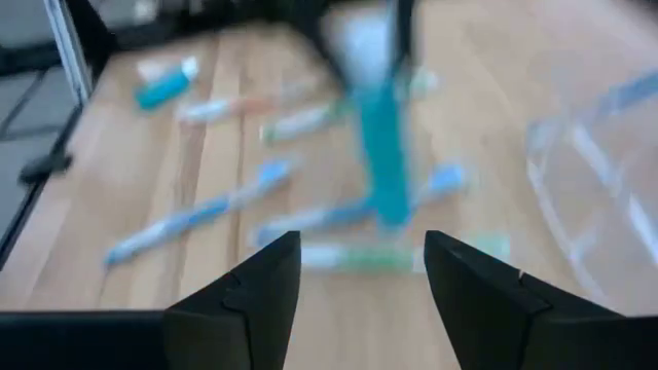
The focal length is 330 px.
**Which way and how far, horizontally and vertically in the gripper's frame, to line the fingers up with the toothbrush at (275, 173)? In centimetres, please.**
6.3 cm left, then 4.1 cm down

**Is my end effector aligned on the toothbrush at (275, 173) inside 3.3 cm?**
No

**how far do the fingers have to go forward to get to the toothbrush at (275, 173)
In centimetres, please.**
About 19.6 cm

